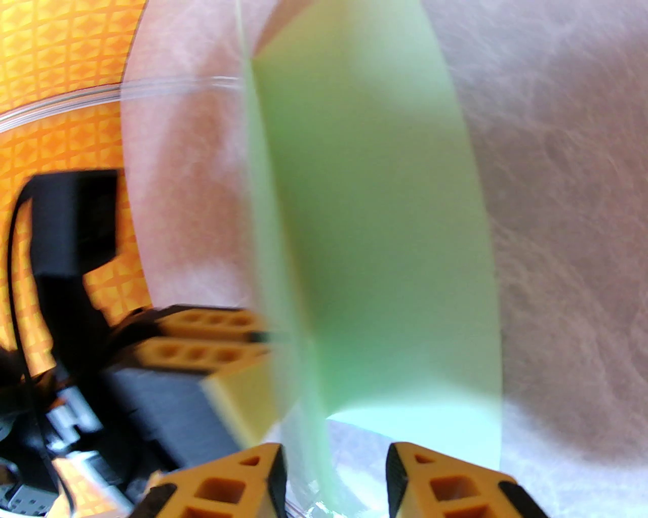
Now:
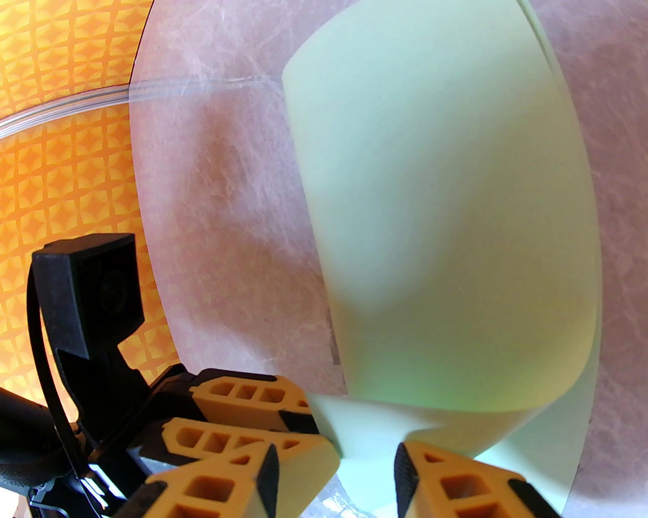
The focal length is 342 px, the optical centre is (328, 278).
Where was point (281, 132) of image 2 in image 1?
[247, 96]
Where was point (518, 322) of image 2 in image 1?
[415, 194]
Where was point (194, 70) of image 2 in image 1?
[181, 60]
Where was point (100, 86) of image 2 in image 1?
[93, 84]
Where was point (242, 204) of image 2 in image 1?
[217, 162]
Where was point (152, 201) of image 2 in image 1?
[140, 188]
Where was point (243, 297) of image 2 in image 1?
[217, 249]
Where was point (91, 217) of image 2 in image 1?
hidden
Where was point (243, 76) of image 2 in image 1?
[221, 58]
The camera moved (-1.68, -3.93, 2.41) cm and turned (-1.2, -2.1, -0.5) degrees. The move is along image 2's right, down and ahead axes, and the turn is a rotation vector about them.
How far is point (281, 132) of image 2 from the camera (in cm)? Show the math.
Match in image 1: (247, 96)
Lens distortion: too large to triangulate
Depth by eye ≈ 13.4 cm
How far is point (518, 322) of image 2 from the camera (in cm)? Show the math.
Match in image 1: (415, 194)
Lens distortion: too large to triangulate
Depth by eye ≈ 7.5 cm
